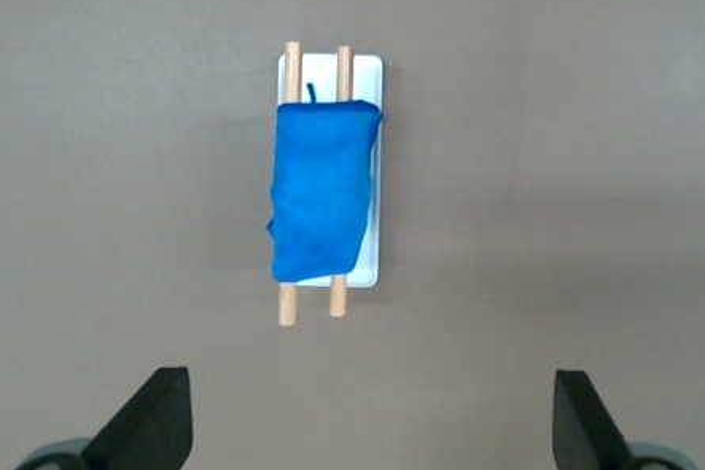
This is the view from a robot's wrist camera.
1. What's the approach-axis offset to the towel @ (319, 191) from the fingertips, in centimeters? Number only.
35.8
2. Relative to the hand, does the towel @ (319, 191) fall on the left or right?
left
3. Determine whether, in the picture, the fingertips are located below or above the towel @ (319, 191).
below
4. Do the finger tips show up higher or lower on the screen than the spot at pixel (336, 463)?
higher
